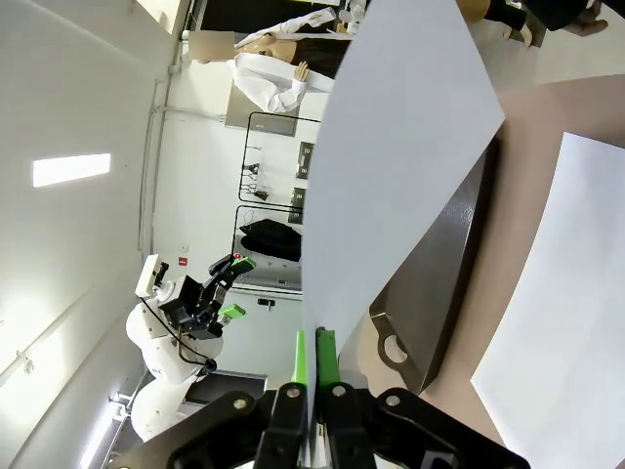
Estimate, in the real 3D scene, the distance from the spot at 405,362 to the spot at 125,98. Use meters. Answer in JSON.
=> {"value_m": 3.58}
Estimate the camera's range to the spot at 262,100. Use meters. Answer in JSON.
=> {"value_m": 1.83}
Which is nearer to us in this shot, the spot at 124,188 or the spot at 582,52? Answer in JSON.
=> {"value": "spot at 582,52"}
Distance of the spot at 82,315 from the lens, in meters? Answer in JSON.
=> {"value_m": 2.75}
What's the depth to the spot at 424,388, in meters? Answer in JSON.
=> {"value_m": 0.45}
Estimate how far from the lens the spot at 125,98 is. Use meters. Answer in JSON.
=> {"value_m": 2.97}
